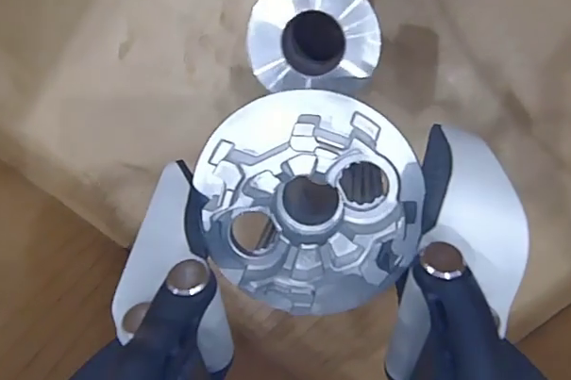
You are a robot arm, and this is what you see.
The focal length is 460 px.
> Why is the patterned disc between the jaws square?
It isn't square; the patterned disc is round.
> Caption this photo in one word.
Machinery
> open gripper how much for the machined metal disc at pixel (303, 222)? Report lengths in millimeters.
52 mm
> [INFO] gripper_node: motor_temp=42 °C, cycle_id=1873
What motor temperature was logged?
42 °C
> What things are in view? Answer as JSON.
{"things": ["patterned round metal disc with holes", "round metal part with a central hole", "two gripper jaws", "brown sheet", "wooden surface"]}
